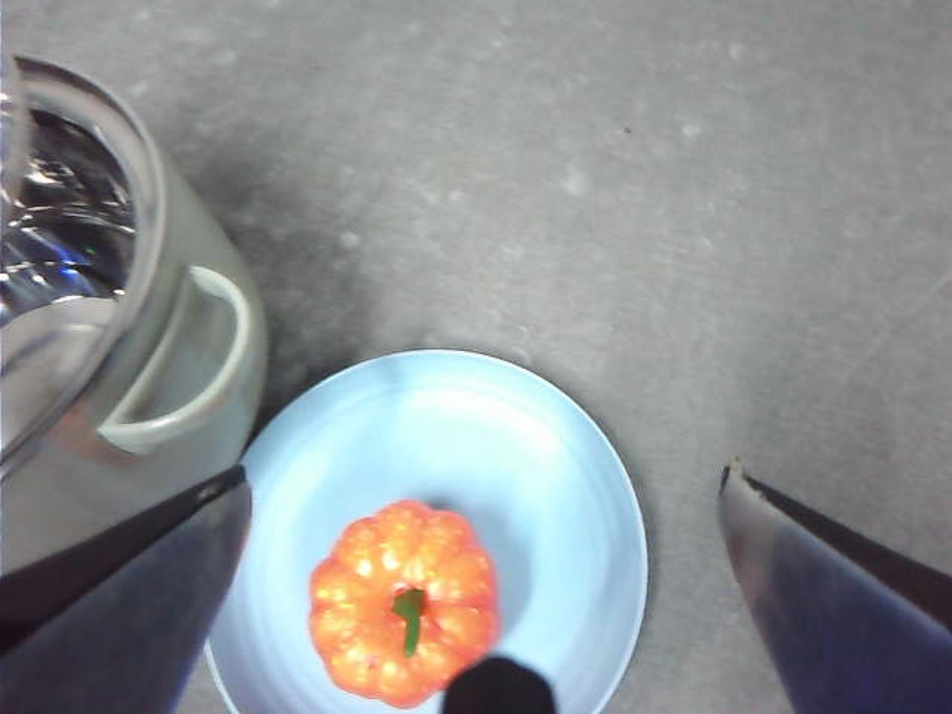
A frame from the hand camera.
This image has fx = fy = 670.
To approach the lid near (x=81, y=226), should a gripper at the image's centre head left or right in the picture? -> Left.
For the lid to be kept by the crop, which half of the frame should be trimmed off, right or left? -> Right.
